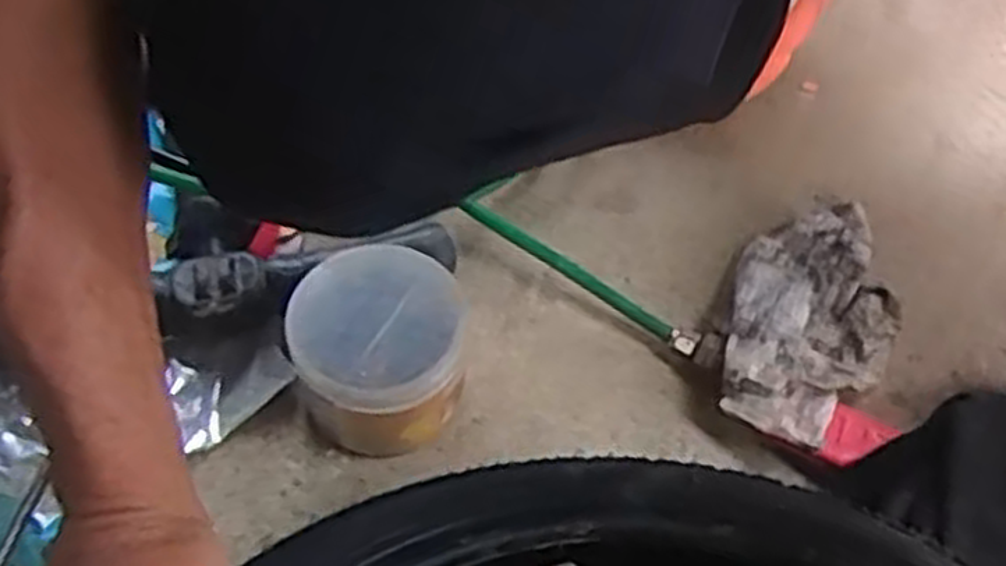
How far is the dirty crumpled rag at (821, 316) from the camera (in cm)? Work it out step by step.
Opposite edges: (851, 200), (827, 459)
Real span ≈ 13.9 cm
Span in pixels = √((851 − 827)² + (459 − 200)²) = 260 px
Focal length ≈ 1060 px
Distance from the camera = focal length × real span / span in pixels = 1060 × 13.9 / 260 = 56.7 cm
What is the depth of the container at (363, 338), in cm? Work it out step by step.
Opposite edges: (377, 243), (377, 457)
Real span ≈ 10.5 cm
Span in pixels = 457 − 243 = 214 px
Distance from the camera = focal length × real span / span in pixels = 1060 × 10.5 / 214 = 52.0 cm
